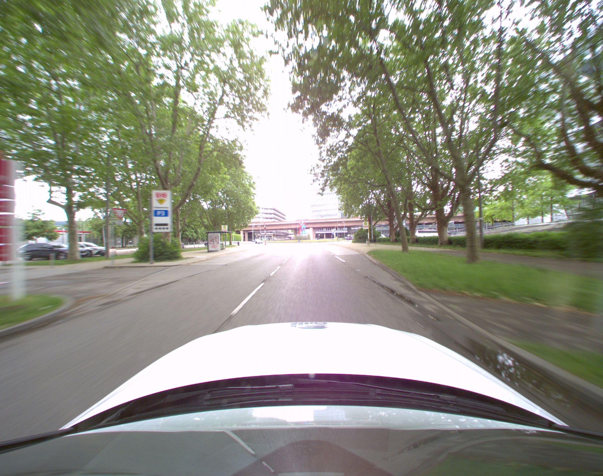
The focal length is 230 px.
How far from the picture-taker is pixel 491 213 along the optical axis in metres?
39.9

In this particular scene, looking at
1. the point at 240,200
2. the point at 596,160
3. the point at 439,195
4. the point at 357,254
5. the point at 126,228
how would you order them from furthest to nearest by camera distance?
the point at 126,228
the point at 240,200
the point at 439,195
the point at 357,254
the point at 596,160

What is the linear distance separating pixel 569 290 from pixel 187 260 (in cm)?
1887

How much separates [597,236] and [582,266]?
2585 millimetres

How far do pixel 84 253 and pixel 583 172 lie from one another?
37.3 m

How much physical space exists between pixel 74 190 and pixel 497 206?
57782 millimetres

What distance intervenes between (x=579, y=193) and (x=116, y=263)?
1089 inches

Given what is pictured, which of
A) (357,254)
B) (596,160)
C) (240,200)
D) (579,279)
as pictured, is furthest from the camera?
(240,200)

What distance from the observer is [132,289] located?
25.5 ft

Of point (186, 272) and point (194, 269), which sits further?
point (194, 269)

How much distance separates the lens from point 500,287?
574 cm

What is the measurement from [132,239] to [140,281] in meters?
57.1

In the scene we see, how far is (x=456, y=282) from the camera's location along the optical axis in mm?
6202

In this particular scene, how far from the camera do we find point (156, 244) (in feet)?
54.7

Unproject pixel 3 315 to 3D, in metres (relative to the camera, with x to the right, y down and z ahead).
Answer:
(-6.25, 1.61, 4.67)

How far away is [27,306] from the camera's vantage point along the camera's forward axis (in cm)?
511

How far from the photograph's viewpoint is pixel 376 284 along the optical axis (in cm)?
736

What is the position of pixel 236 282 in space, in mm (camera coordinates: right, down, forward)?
(-2474, 1618, 8015)

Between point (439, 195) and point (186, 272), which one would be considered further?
point (439, 195)

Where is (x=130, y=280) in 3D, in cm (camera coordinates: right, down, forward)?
(-735, 183, 946)

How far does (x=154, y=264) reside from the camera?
1470 centimetres

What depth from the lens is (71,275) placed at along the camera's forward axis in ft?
38.0

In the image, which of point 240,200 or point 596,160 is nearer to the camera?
point 596,160
